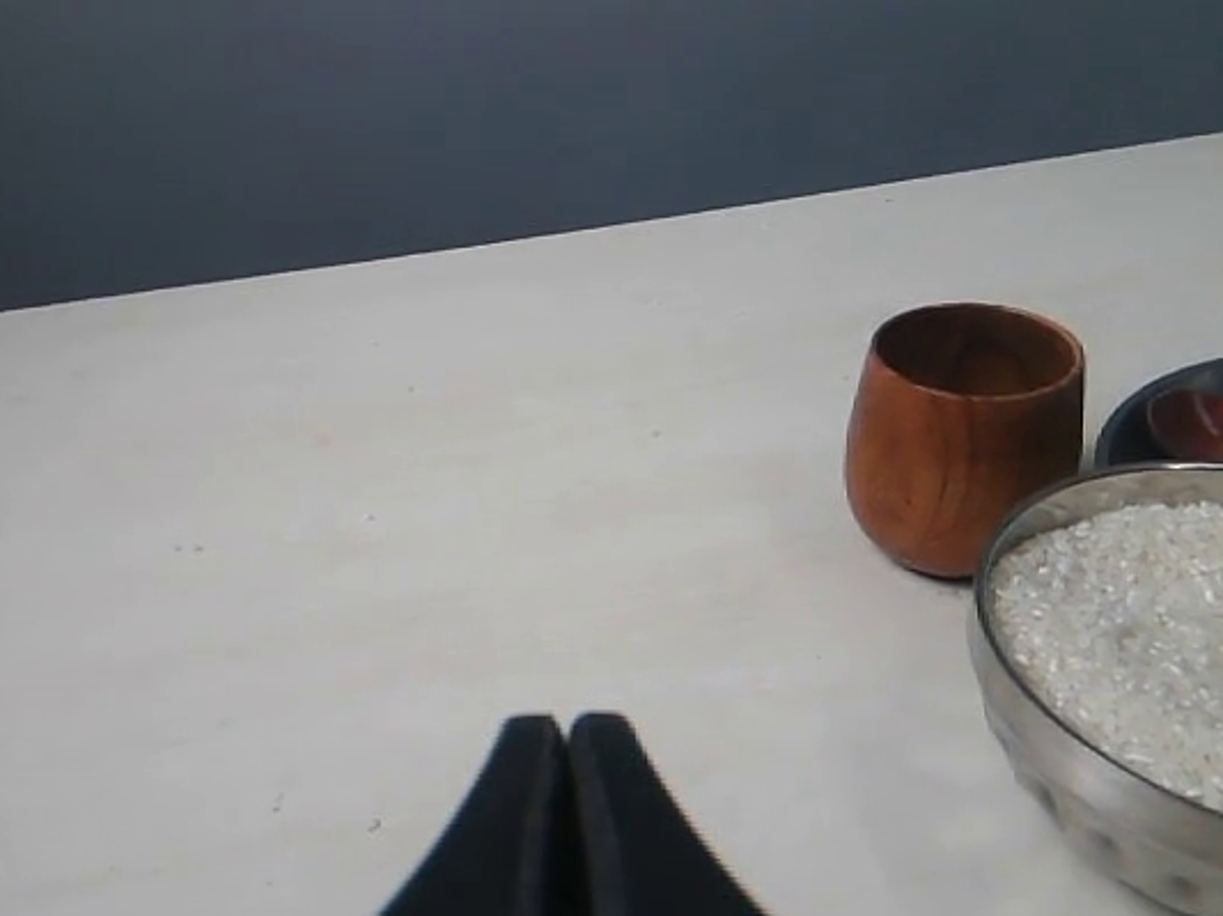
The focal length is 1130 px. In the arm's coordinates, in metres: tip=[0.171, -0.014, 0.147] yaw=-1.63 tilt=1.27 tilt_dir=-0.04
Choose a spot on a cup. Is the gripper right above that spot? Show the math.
Cup: pixel (980, 407)
Going straight down, the gripper lands: below the picture
Gap right in the picture ≈ 0.124 m
Gap up in the picture ≈ 0.217 m
Picture right, in the arm's axes = (cos(yaw), sin(yaw)) = (cos(-1.63), sin(-1.63)) = (-0.059, -0.998)
Picture up, in the arm's axes = (-sin(yaw), cos(yaw)) = (0.998, -0.059)
Move = gap right * picture right + gap up * picture up = 0.124 * (-0.059, -0.998) + 0.217 * (0.998, -0.059) = (0.209, -0.137) m
Target = tip + move = (0.171, -0.014) + (0.209, -0.137) = (0.380, -0.151) m
Length of the move = sqrt(0.209^2 + (-0.137)^2) = 0.250 m
Lined up (within 0.02 m)? 0.250 >= 0.02, so no
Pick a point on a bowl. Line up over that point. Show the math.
Bowl: pixel (1214, 866)
Going straight down, the gripper lands: below the picture
Gap right in the picture ≈ 0.133 m
Gap up in the picture ≈ 0.068 m
Picture right, in the arm's axes = (cos(yaw), sin(yaw)) = (cos(-1.63), sin(-1.63)) = (-0.059, -0.998)
Picture up, in the arm's axes = (-sin(yaw), cos(yaw)) = (0.998, -0.059)
Move = gap right * picture right + gap up * picture up = 0.133 * (-0.059, -0.998) + 0.068 * (0.998, -0.059) = (0.060, -0.137) m
Target = tip + move = (0.171, -0.014) + (0.060, -0.137) = (0.231, -0.151) m
Length of the move = sqrt(0.060^2 + (-0.137)^2) = 0.150 m
Already lined up (within 0.02 m)? 0.150 >= 0.02, so no
